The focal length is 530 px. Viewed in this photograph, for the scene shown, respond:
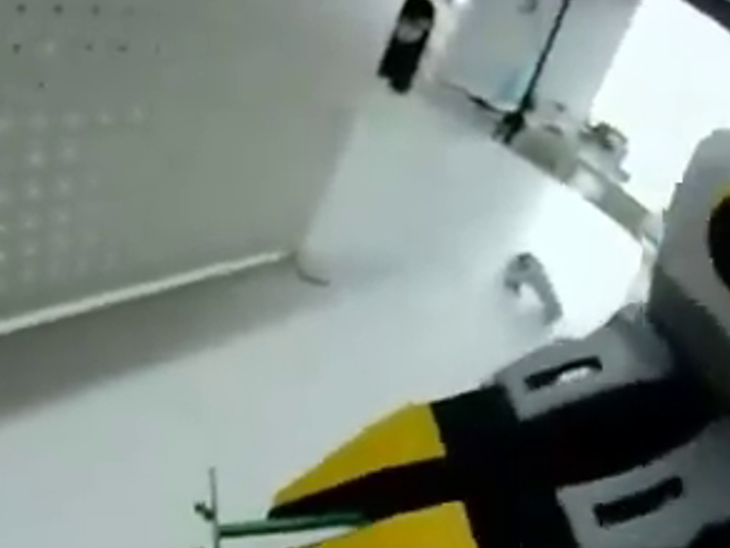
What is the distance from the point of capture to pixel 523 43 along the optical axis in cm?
459.3

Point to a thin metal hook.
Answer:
[208, 509]

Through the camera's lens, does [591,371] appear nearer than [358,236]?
Yes

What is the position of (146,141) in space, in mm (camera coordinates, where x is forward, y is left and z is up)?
(363, 157, 101)

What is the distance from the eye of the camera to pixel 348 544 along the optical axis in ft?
0.36

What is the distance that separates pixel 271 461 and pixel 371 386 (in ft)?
0.48

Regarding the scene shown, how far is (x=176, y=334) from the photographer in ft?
1.44

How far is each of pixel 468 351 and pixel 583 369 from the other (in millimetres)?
481

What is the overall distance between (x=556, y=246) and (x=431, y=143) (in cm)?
45.1

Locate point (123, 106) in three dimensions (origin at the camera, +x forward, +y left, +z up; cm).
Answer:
(32.8, 16.0, 12.0)

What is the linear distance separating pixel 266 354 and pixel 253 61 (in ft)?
0.83

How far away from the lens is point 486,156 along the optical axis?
1.59m

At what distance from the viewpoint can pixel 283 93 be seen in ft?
1.47

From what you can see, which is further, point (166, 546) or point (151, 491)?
point (151, 491)

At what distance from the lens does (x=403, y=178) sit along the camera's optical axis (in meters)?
1.05

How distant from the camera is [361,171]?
0.98 metres

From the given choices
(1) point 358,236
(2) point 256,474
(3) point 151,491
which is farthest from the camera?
(1) point 358,236

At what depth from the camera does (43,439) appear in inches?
11.66
